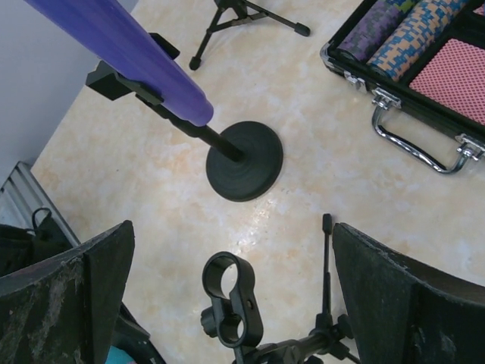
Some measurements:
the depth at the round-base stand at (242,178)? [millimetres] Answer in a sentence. Along the camera's viewing axis, the round-base stand at (242,178) is 419 mm out.
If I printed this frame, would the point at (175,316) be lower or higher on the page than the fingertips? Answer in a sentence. The point at (175,316) is lower in the frame.
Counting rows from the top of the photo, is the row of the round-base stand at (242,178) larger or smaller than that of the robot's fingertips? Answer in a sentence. The row number is smaller for the round-base stand at (242,178).
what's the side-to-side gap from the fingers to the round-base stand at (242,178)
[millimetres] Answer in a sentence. Measured left/right from the fingertips, the round-base stand at (242,178) sits 6 mm to the right.
